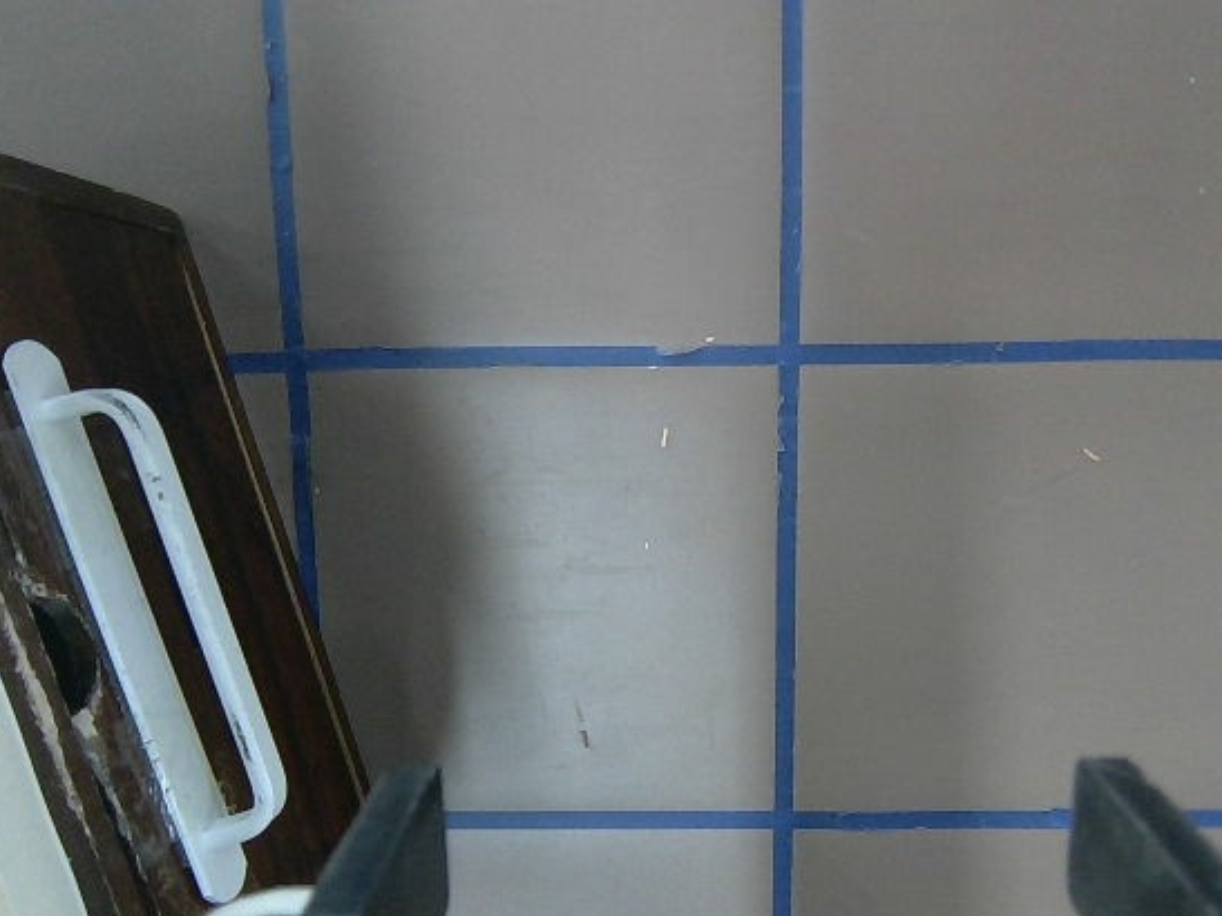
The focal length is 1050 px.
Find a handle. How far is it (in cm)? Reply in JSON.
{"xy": [213, 832], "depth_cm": 36.5}
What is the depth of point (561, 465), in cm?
50.5
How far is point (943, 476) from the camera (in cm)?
50.3
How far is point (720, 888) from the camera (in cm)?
53.9
